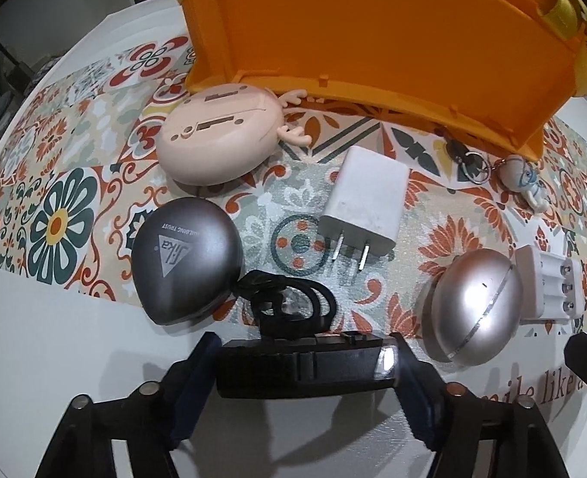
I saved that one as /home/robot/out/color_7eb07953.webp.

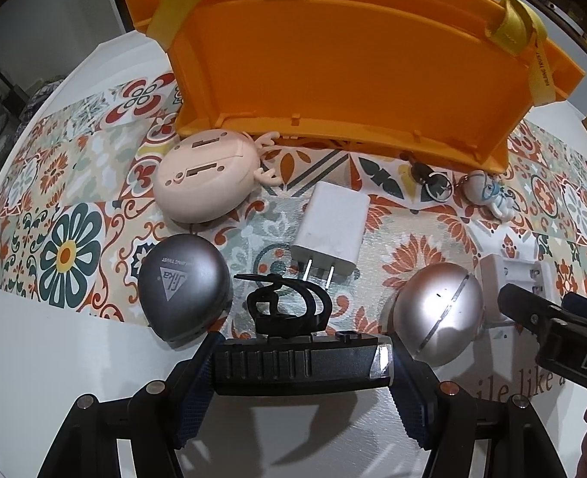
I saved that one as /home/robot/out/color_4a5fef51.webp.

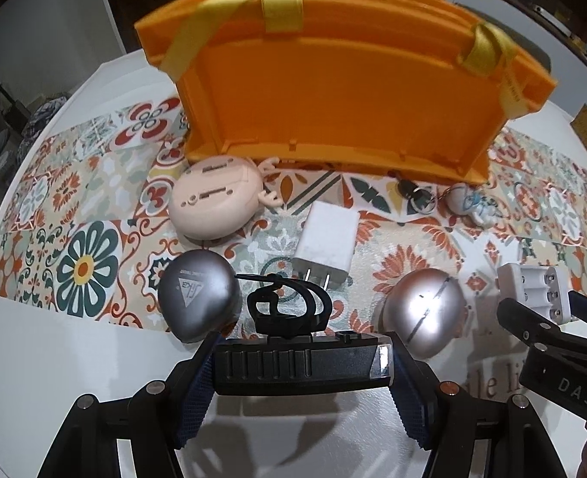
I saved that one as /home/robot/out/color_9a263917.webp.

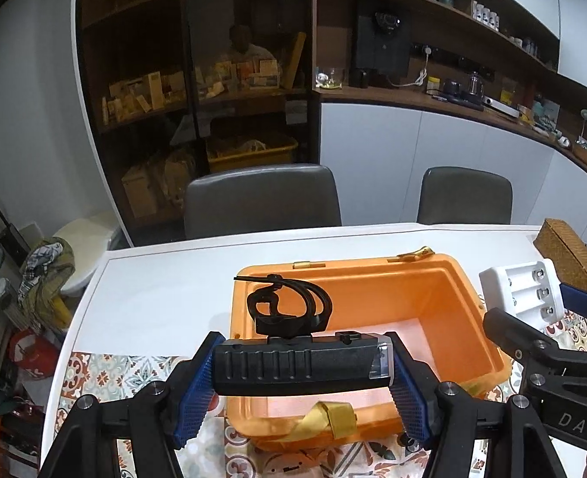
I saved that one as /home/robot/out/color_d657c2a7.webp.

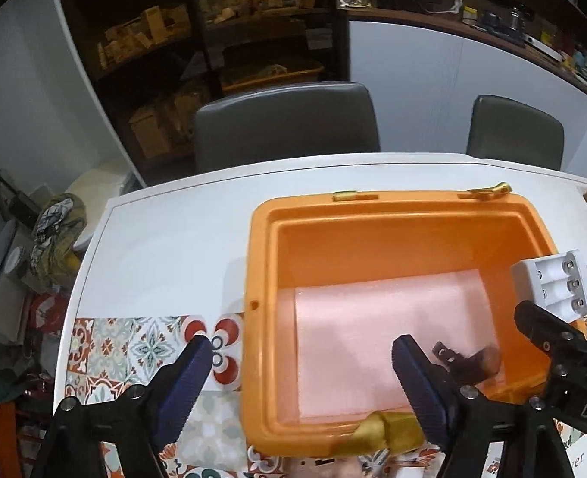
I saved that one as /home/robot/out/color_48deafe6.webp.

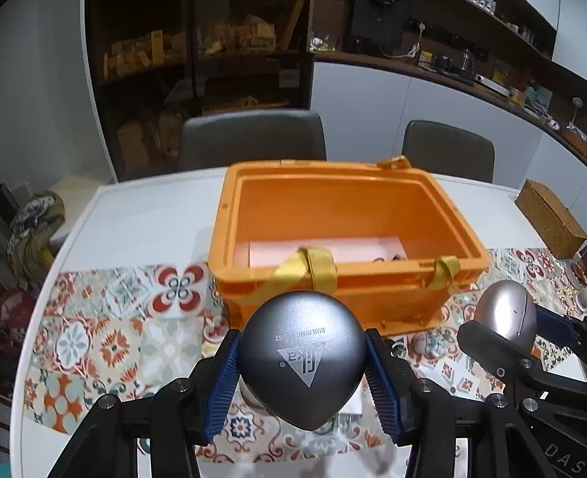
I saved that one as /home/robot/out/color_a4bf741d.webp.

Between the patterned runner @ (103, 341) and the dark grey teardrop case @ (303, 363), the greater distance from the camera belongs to the patterned runner.
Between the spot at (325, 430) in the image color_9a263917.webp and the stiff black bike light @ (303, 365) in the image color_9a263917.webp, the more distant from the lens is the spot at (325, 430) in the image color_9a263917.webp.
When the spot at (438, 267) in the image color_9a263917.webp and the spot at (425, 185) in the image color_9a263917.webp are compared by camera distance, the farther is the spot at (425, 185) in the image color_9a263917.webp.
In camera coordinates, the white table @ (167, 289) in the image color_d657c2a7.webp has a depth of 48 cm.
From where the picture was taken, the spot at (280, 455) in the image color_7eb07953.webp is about 10 cm away.
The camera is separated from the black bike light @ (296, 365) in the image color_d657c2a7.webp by 9 cm.
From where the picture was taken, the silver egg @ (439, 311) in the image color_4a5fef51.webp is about 12 cm away.
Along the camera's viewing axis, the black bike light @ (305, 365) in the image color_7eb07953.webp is 9 cm out.
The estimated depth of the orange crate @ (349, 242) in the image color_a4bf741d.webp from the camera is 43 cm.
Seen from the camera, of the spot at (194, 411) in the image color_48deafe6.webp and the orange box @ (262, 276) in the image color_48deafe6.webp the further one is the spot at (194, 411) in the image color_48deafe6.webp.
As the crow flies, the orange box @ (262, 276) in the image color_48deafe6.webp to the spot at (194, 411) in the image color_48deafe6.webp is 21 cm.
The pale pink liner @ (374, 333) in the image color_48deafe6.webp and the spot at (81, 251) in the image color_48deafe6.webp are 114 cm apart.
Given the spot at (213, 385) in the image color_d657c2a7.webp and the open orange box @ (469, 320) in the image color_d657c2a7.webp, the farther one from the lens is the open orange box @ (469, 320) in the image color_d657c2a7.webp.
